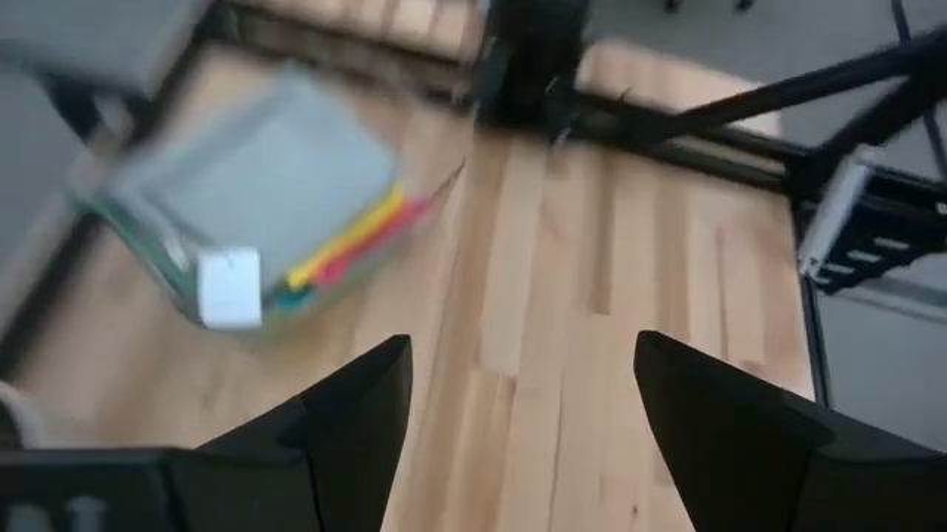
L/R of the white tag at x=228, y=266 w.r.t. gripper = left
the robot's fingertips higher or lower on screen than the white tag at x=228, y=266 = lower
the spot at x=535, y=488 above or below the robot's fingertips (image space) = below
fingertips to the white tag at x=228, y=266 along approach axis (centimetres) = 19
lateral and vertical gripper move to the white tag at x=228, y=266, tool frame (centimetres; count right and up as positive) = -17, -5
